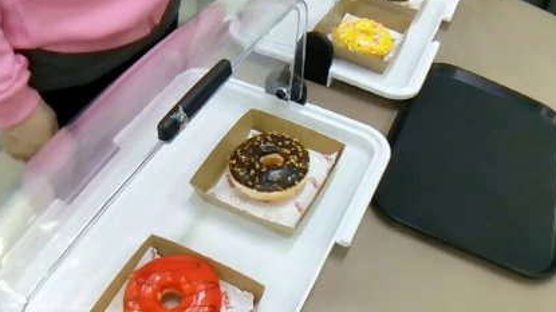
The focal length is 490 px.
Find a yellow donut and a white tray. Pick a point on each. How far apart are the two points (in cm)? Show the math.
Yellow donut: at (359, 34), depth ≈ 71.6 cm
White tray: at (403, 76), depth ≈ 70.2 cm
Difference in the image plane ≈ 9.5 cm
Depth difference = 71.6 - 70.2 = 1.4 cm
Distance = √(difference in the image plane² + depth difference²) = √(9.5² + 1.4²) = 9.6 cm
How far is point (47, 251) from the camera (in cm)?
28.4
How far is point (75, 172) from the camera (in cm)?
31.6
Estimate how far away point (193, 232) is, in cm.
51.1
